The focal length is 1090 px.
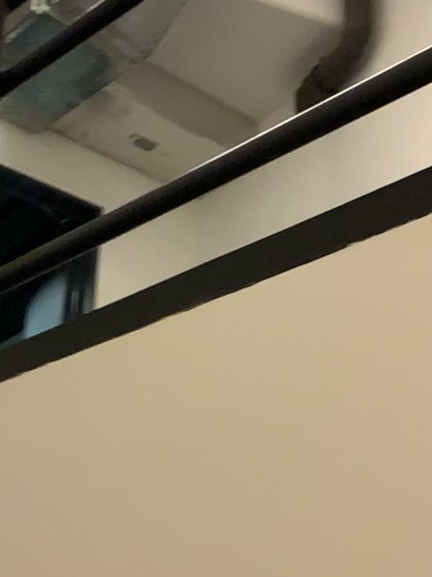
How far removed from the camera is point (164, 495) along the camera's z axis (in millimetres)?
1080

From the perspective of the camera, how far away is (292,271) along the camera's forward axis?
108 centimetres

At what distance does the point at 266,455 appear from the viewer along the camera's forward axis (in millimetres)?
1008

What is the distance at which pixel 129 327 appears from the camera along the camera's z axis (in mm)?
1224

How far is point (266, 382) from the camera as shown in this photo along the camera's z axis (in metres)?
1.04

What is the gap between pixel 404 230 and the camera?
0.99 meters
